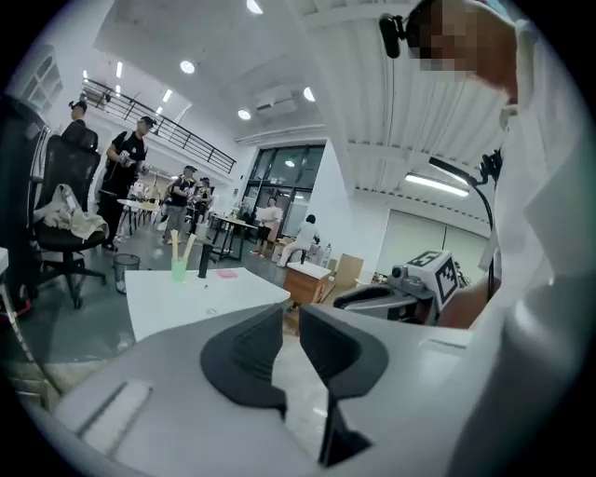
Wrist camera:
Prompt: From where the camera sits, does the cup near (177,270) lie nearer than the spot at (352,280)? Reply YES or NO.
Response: YES

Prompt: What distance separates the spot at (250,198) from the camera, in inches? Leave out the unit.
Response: 235.1

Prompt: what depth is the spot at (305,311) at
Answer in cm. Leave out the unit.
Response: 9.8

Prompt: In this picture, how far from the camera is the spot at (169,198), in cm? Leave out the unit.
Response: 191.6

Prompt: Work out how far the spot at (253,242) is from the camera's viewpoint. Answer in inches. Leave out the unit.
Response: 209.1

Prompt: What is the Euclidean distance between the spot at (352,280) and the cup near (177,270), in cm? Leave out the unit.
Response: 379.6

